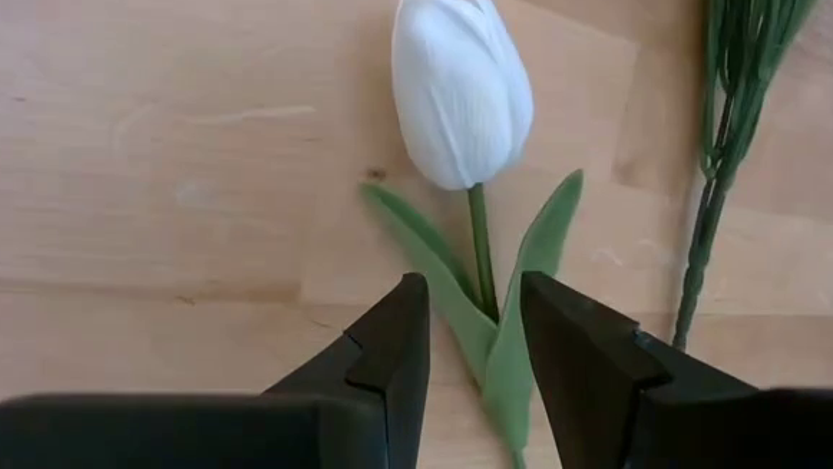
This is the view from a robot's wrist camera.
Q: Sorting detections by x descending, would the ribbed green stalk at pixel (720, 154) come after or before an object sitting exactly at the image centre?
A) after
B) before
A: B)
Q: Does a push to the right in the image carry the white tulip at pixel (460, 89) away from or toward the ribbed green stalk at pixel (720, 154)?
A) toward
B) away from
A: A)
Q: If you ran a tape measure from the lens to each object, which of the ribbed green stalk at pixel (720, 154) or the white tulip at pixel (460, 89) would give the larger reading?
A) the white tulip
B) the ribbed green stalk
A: B)
